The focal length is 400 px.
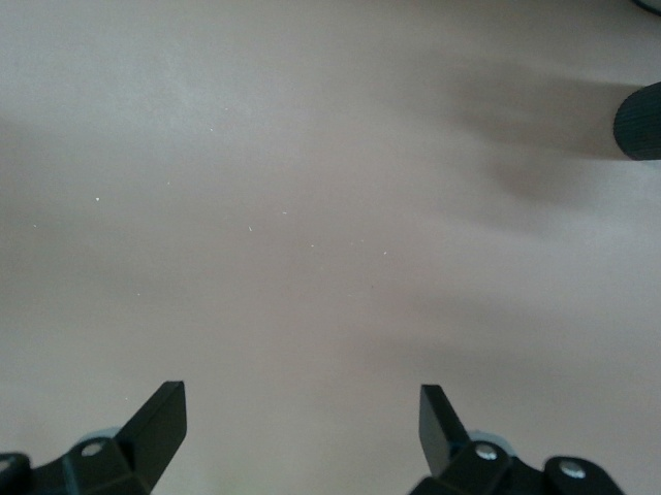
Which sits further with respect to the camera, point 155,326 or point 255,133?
point 155,326

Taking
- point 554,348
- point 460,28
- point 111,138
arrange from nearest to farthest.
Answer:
point 460,28, point 111,138, point 554,348

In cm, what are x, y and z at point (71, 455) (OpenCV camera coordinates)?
(-7.0, 5.5, 10.6)

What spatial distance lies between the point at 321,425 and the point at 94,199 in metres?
0.468

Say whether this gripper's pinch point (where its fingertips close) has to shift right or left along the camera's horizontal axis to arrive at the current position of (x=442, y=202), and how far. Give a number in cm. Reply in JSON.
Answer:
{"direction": "right", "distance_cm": 16.0}

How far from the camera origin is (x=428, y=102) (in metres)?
0.523

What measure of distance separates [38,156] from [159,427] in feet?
1.901

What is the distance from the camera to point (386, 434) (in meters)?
0.608

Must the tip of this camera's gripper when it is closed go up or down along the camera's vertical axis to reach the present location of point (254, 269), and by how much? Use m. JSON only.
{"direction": "up", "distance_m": 0.030}

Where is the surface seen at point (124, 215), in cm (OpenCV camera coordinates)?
(-29.4, -4.8, 55.9)

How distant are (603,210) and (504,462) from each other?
1.833 feet

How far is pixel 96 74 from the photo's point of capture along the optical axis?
527mm

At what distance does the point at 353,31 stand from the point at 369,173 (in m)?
0.182

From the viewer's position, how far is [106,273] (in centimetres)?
57.5

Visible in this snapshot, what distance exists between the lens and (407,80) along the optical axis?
0.519m

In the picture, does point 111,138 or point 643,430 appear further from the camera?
point 643,430

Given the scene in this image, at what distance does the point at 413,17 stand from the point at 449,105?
12.0 centimetres

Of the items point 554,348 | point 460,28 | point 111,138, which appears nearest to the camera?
point 460,28

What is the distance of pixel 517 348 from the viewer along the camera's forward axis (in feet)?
1.899

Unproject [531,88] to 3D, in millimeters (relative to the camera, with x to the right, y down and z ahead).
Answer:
(258, -210, 516)

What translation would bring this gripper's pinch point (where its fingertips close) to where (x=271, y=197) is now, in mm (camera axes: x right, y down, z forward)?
(-74, -131, 387)

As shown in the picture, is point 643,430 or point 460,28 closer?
point 460,28

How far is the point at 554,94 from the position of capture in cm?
51.7

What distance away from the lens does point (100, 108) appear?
53.5 cm

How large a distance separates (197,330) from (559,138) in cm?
57.0

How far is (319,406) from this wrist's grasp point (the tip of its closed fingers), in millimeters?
475

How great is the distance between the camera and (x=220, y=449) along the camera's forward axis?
620 mm
